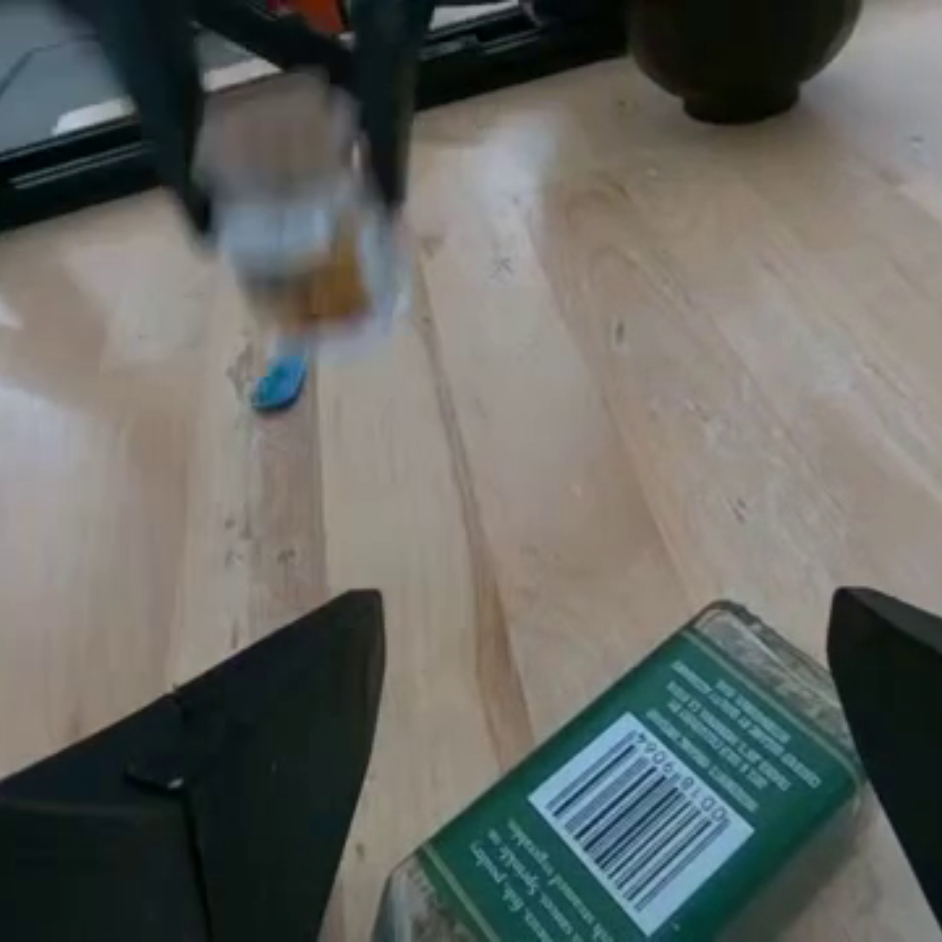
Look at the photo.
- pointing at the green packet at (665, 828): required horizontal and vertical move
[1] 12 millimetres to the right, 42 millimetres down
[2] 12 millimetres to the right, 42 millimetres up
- [1]
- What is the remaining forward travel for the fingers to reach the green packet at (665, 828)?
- 9 millimetres.
